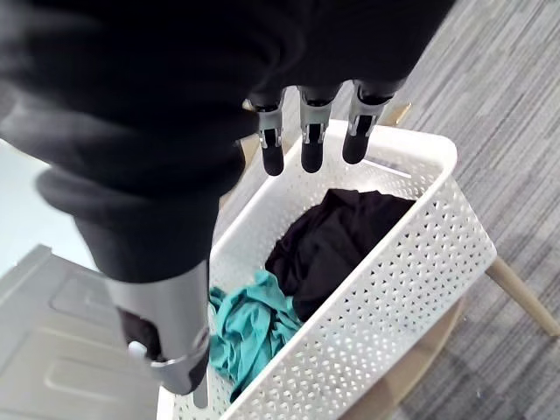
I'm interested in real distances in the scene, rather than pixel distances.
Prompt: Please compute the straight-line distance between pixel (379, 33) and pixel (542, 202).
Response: 28.3 inches

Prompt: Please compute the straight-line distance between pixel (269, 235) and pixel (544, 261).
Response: 20.5 inches

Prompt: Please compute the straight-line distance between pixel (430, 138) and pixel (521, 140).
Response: 23.7 inches

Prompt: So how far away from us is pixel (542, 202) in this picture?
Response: 21.8 inches

